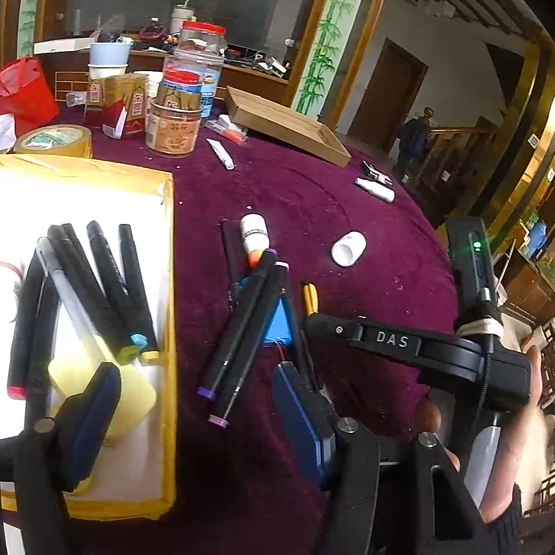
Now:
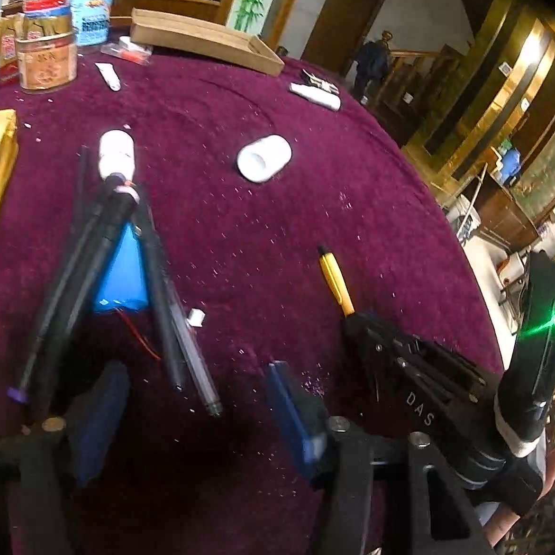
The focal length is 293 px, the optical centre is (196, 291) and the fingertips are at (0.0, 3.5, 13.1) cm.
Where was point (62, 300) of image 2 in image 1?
[246, 331]
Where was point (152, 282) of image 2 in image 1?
[295, 330]
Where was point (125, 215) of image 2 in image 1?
[282, 280]
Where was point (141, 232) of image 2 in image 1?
[284, 292]
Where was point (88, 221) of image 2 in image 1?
[258, 280]
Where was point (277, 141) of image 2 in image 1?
[357, 236]
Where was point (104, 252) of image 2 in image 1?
[274, 303]
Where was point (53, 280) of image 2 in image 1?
[235, 317]
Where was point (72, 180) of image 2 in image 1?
[220, 244]
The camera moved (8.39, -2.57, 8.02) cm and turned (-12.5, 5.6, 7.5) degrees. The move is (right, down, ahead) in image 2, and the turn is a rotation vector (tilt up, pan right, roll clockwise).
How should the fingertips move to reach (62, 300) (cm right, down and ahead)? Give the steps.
Match in image 1: (246, 331)
Lens distortion: too large to triangulate
Depth ≈ 13.7 cm
Right of the camera ≈ -6.8 cm
Down from the camera ≈ 0.5 cm
From the fingertips = (right, down, depth) − fingertips = (-6.8, 0.5, 13.7) − (0.0, 3.5, 13.1) = (-6.8, -3.0, 0.6) cm
Between the fingers? no
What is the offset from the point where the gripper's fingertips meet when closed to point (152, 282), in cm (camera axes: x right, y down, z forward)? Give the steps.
Match in image 1: (295, 330)
Lens distortion: small
With the camera's turn undone = (295, 330) rotated by (12.5, -5.6, -7.5) degrees = (264, 255)
Disparity in x = 264 − 152 = 112 px
Pixels from centre = 264 − 196 = 68 px
Depth = (focal length × move right − pixels from centre × move ahead) ÷ disparity = (293 × 8.39 − 68 × 8.02) ÷ 112 = (2458.27 − 545.36) ÷ 112 = 1912.91 ÷ 112 = 17.1 cm
Right of the camera = (x − centre x) × depth ÷ focal length = (152 − 196) × 17.1 ÷ 293 = -2.6 cm
Down from the camera = (y − centre y) × depth ÷ focal length = (282 − 291) × 17.1 ÷ 293 = -0.5 cm
From the fingertips = (right, down, depth) − fingertips = (-2.6, -0.5, 17.1) − (0.0, 3.5, 13.1) = (-2.6, -4.0, 4.0) cm
Between the fingers? no
